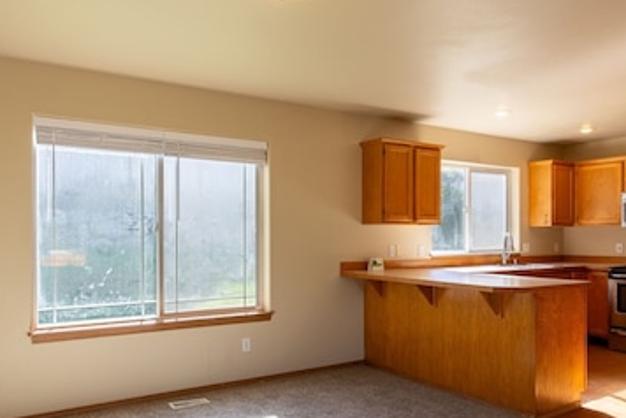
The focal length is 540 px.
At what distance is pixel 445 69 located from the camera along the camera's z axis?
3899 millimetres

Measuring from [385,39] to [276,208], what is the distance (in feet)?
6.33

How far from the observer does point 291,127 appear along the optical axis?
16.0 ft

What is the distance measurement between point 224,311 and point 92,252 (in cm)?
119

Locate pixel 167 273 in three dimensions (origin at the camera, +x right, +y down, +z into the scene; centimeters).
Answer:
(-116, 52, 426)

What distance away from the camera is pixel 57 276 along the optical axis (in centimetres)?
383

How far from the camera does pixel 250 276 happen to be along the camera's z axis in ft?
15.4

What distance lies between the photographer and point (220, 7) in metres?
2.87

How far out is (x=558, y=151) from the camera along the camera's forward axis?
715cm

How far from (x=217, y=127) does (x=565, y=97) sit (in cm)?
300

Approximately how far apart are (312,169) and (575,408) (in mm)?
2872

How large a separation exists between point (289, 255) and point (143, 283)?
130cm

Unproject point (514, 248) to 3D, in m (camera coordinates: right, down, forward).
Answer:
(2.51, 0.50, 6.70)

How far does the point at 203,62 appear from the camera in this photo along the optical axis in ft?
12.3

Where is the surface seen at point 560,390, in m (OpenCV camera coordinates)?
(1.76, 1.30, 3.80)

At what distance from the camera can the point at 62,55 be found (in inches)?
142

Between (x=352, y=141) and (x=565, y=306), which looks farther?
(x=352, y=141)

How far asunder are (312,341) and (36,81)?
3.08m

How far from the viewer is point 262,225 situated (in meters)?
4.77

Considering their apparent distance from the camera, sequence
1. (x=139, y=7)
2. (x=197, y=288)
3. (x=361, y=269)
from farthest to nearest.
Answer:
(x=361, y=269) > (x=197, y=288) > (x=139, y=7)

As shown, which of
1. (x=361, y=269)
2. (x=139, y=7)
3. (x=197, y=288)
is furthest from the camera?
(x=361, y=269)

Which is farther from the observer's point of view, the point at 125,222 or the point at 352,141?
the point at 352,141

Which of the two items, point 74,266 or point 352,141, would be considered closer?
point 74,266
